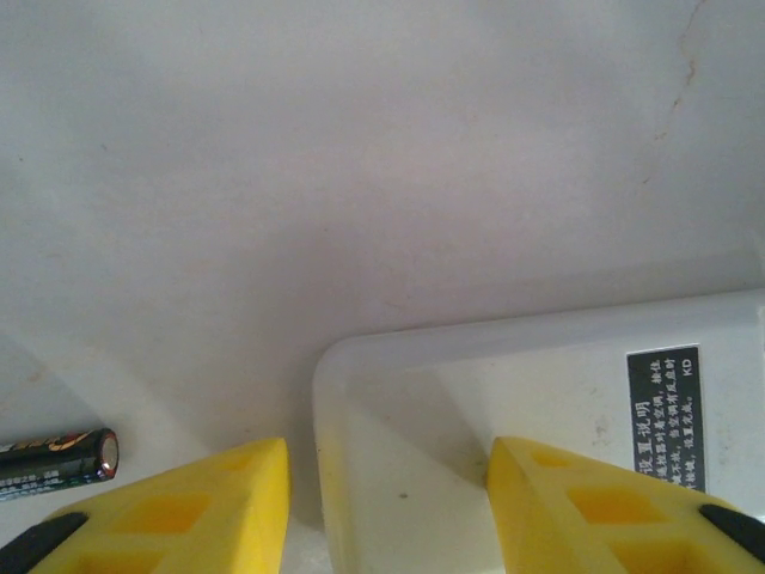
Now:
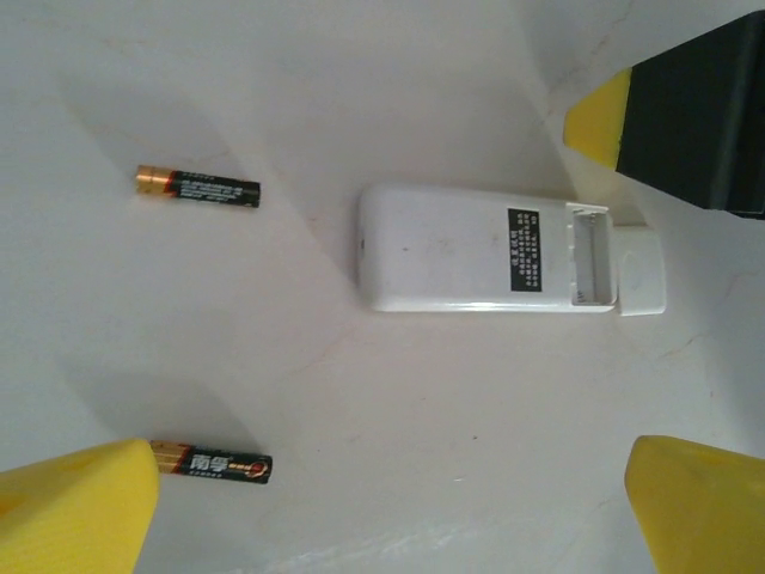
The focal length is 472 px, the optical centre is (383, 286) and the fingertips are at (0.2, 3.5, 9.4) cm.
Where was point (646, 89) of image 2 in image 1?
out of view
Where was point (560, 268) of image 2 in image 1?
[746, 451]
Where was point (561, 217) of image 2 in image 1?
[752, 342]
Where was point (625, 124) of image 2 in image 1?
out of view
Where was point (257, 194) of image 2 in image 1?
[95, 461]
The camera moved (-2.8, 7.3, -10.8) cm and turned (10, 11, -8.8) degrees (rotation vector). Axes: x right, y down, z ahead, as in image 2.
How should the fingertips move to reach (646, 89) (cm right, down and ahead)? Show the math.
Match in image 1: out of view, so can't triangulate
Estimated depth ≈ 16.0 cm
Right of the camera = (x - centre x) × depth / focal length = (646 - 383) × 16.0 / 472 = 8.9 cm
Down from the camera = (y - centre y) × depth / focal length = (89 - 286) × 16.0 / 472 = -6.7 cm
From the fingertips = (right, down, depth) - fingertips = (8.9, -6.7, 16.0) - (0.2, 3.5, 9.4) = (8.7, -10.2, 6.6) cm
Is that point where the fingertips would close? no
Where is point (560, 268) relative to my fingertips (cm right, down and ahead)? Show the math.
Match in image 1: (746, 451)
Lens distortion: small
With the camera's turn undone = (746, 451) rotated by (-10, -11, 8.8) degrees = (609, 571)
Shift in y = 571 - 268 = 303 px
Pixels from centre = 571 - 286 = 285 px
Depth = (focal length × move down - pixels from centre × move ahead) / shift = (472 × 7.3 - 285 × (-10.8)) / 303 = (3445.6 - (-3078)) / 303 = 6523.6 / 303 = 21.5 cm
Right of the camera = (x - centre x) × depth / focal length = (560 - 383) × 21.5 / 472 = 8.1 cm
Down from the camera = (y - centre y) × depth / focal length = (268 - 286) × 21.5 / 472 = -0.8 cm
From the fingertips = (right, down, depth) - fingertips = (8.1, -0.8, 21.5) - (0.2, 3.5, 9.4) = (7.9, -4.3, 12.1) cm
Is that point where the fingertips would close? no
